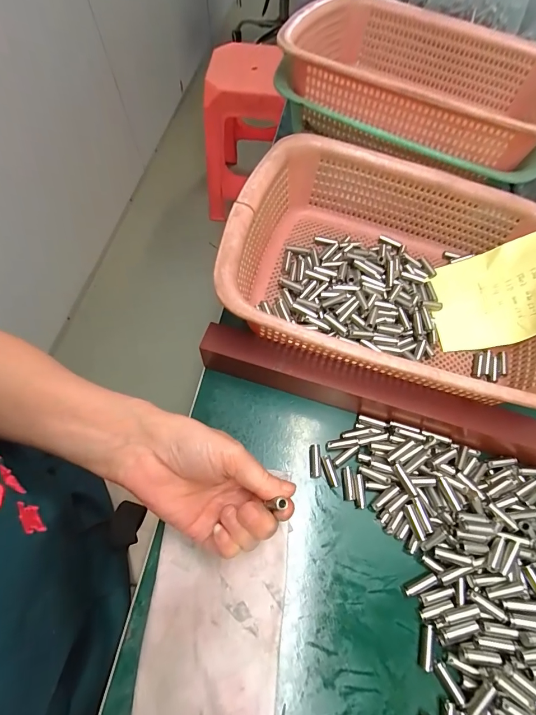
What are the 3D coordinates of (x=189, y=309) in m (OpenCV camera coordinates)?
(-0.372, -0.228, 1.685)

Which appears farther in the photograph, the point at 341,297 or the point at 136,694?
the point at 341,297

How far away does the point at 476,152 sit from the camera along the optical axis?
32.8 cm

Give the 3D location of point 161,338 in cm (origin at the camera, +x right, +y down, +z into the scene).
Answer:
(-50.8, -9.0, 170.1)

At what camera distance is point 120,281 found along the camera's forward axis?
63.30 inches

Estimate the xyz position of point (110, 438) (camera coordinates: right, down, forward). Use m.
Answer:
(-0.098, 0.050, 0.223)

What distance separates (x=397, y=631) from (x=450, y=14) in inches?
25.00

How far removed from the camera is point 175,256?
1584mm

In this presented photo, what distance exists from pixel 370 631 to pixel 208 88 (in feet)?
4.371

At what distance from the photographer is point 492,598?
0.234 metres

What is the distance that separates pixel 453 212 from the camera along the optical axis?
0.348 m

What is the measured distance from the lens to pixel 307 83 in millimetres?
357

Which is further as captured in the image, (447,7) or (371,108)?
(447,7)

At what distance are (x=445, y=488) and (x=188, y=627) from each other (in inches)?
7.85

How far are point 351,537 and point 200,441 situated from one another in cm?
13.8

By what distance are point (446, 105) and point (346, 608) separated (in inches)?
16.29

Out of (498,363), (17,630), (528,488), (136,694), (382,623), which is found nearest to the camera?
(17,630)

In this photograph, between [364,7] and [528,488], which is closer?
[528,488]

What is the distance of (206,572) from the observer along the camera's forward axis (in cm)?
24.2

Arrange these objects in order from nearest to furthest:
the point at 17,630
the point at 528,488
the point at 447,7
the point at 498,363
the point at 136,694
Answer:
the point at 17,630 → the point at 136,694 → the point at 528,488 → the point at 498,363 → the point at 447,7

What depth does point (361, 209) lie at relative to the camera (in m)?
0.374

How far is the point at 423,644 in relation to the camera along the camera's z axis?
0.742 ft

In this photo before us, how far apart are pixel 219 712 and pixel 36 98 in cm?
119.7
